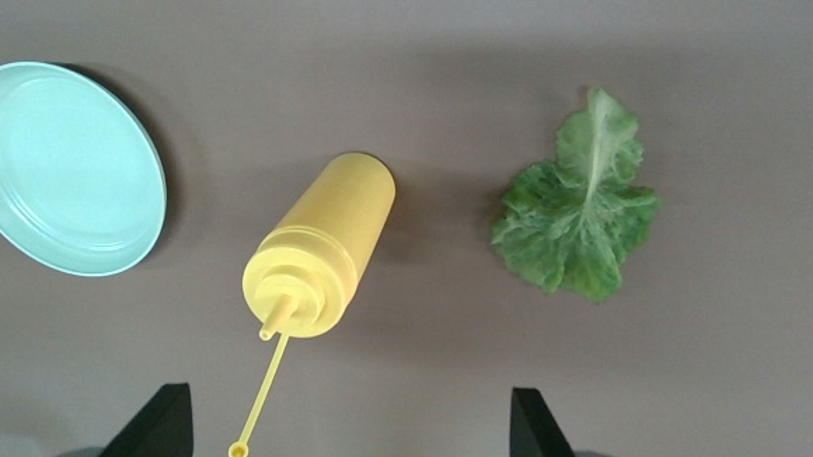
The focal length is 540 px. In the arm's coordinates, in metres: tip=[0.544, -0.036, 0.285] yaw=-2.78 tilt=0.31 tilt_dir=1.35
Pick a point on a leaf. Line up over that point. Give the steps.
Leaf: at (575, 217)
Going straight down, the gripper lands at: (438, 145)
Offset right in the image ≈ 0.108 m
Offset up in the image ≈ -0.049 m
Image right, in the arm's axes = (cos(yaw), sin(yaw)) = (cos(-2.78), sin(-2.78)) = (-0.935, -0.354)
Image up, in the arm's axes = (-sin(yaw), cos(yaw)) = (0.354, -0.935)
Move = offset right · image right + offset up · image up = 0.108 · (-0.935, -0.354) + (-0.049) · (0.354, -0.935) = (-0.118, 0.008) m
Goal = tip + move = (0.544, -0.036) + (-0.118, 0.008) = (0.426, -0.028) m
Length of the move = √((-0.118)² + 0.008²) = 0.118 m
Lined up to begin with (within 0.02 m)? 0.118 ≥ 0.02, so no
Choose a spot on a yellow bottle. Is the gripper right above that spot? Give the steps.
Yellow bottle: at (303, 271)
Going straight down, the gripper lands at: (438, 145)
Offset right in the image ≈ -0.060 m
Offset up in the image ≈ -0.030 m
Image right, in the arm's axes = (cos(yaw), sin(yaw)) = (cos(-2.78), sin(-2.78)) = (-0.935, -0.354)
Image up, in the arm's axes = (-sin(yaw), cos(yaw)) = (0.354, -0.935)
Move = offset right · image right + offset up · image up = -0.060 · (-0.935, -0.354) + (-0.030) · (0.354, -0.935) = (0.045, 0.049) m
Goal = tip + move = (0.544, -0.036) + (0.045, 0.049) = (0.589, 0.013) m
Length of the move = √(0.045² + 0.049²) = 0.067 m
Lined up (within 0.02 m)? 0.067 ≥ 0.02, so no
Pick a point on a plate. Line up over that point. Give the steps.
Plate: at (60, 166)
Going straight down, the gripper lands at: (438, 145)
Offset right in the image ≈ -0.343 m
Offset up in the image ≈ -0.031 m
Image right, in the arm's axes = (cos(yaw), sin(yaw)) = (cos(-2.78), sin(-2.78)) = (-0.935, -0.354)
Image up, in the arm's axes = (-sin(yaw), cos(yaw)) = (0.354, -0.935)
Move = offset right · image right + offset up · image up = -0.343 · (-0.935, -0.354) + (-0.031) · (0.354, -0.935) = (0.310, 0.150) m
Goal = tip + move = (0.544, -0.036) + (0.310, 0.150) = (0.854, 0.114) m
Length of the move = √(0.310² + 0.150²) = 0.344 m
Lined up to begin with (within 0.02 m)? 0.344 ≥ 0.02, so no
